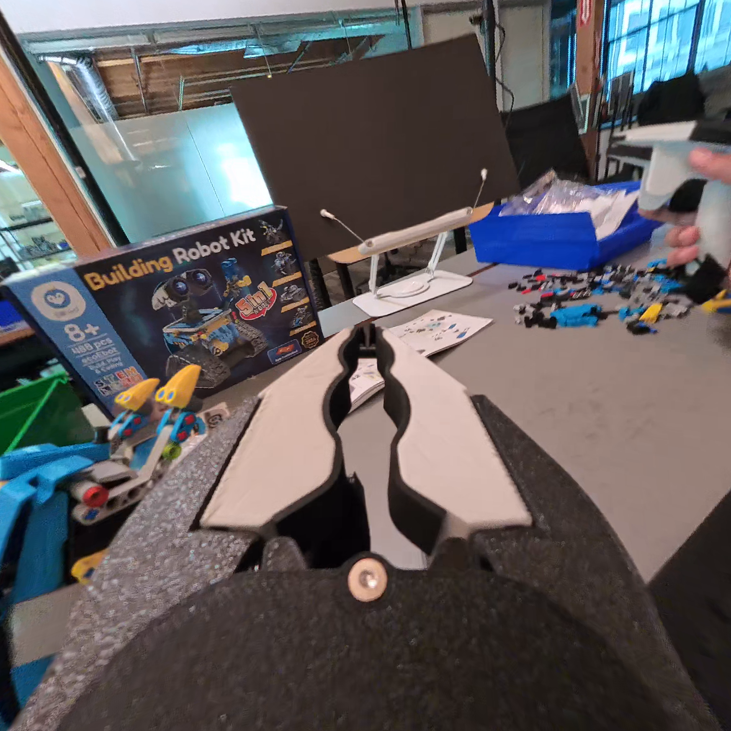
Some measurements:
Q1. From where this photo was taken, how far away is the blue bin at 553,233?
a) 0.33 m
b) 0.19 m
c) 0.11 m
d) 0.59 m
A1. d

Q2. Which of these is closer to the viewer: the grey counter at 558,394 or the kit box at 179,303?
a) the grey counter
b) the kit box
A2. a

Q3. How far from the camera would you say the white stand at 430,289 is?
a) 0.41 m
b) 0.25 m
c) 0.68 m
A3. c

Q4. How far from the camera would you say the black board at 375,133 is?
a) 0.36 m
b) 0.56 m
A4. b

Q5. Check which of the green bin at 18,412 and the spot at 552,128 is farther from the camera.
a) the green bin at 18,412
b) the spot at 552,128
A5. b

